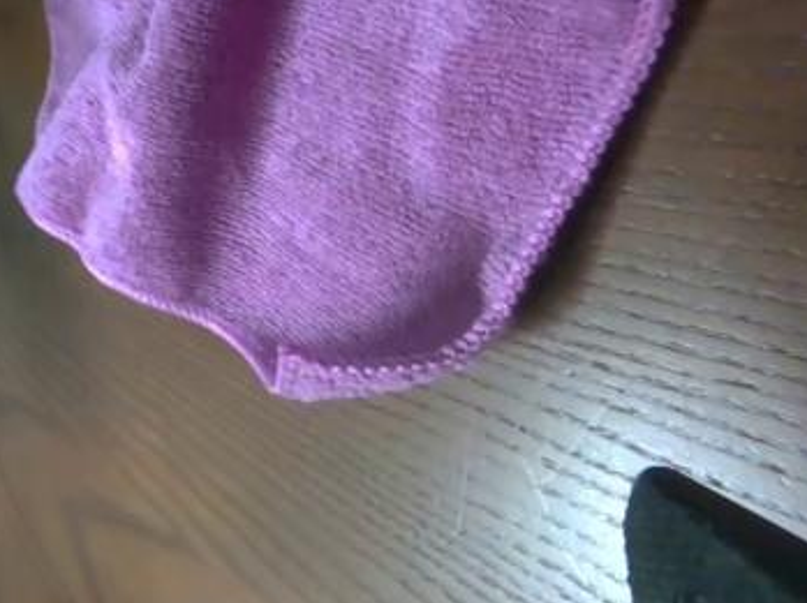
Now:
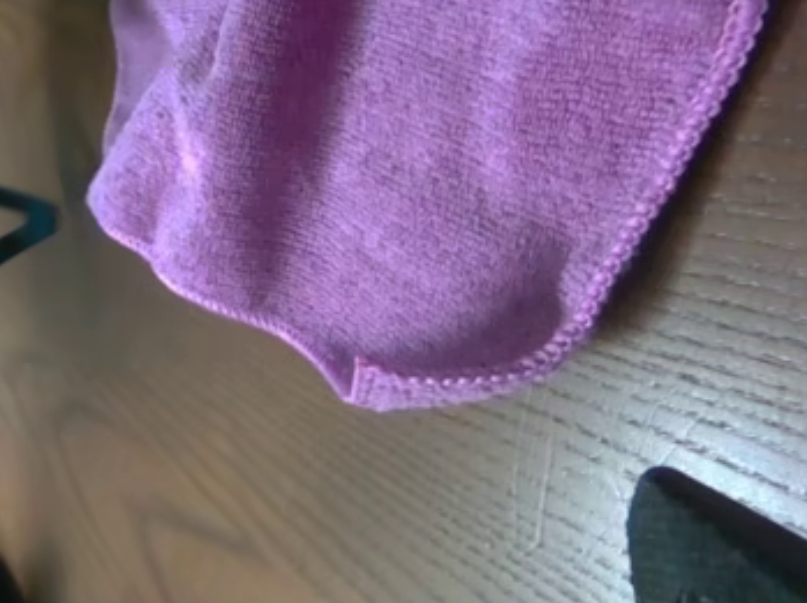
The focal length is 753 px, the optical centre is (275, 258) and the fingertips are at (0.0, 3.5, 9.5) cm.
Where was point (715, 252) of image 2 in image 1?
[626, 243]
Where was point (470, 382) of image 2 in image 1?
[391, 371]
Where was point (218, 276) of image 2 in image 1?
[148, 267]
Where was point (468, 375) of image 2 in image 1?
[389, 364]
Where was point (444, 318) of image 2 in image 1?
[371, 309]
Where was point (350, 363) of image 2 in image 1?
[275, 353]
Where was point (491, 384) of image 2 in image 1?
[412, 373]
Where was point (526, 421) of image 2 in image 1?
[447, 410]
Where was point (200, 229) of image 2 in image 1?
[129, 220]
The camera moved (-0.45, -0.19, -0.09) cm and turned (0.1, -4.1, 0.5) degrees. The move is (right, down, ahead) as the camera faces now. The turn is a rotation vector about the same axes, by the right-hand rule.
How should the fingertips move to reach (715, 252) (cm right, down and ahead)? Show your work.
Same point in image 1: (626, 243)
Lens distortion: small, but the parallax is too slight for a reliable depth
Estimated depth ≈ 13.0 cm
Right of the camera = (x − centre x) × depth / focal length = (715 − 275) × 13.0 / 753 = 7.6 cm
Down from the camera = (y − centre y) × depth / focal length = (252 − 258) × 13.0 / 753 = -0.1 cm
Offset = (right, down, depth) − fingertips = (7.6, -0.1, 13.0) − (0.0, 3.5, 9.5) = (7.6, -3.6, 3.5) cm
Between the fingers? no
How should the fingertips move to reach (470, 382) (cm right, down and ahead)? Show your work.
Same point in image 1: (391, 371)
Lens distortion: small
Corrected for the turn = (391, 371) rotated by (-0.1, 4.1, -0.5) degrees = (448, 373)
Parallax in x = 448 − 470 = -22 px
Pixels from centre = 448 − 275 = 173 px
Depth = (focal length × move right − pixels from centre × move ahead) / parallax = (753 × (-0.45) − 173 × (-0.09)) / (-22) = (-338.85 − (-15.57)) / (-22) = -323.28 / (-22) = 14.7 cm
Right of the camera = (x − centre x) × depth / focal length = (470 − 275) × 14.7 / 753 = 3.8 cm
Down from the camera = (y − centre y) × depth / focal length = (382 − 258) × 14.7 / 753 = 2.4 cm
Offset = (right, down, depth) − fingertips = (3.8, 2.4, 14.7) − (0.0, 3.5, 9.5) = (3.8, -1.1, 5.2) cm
Between the fingers? no
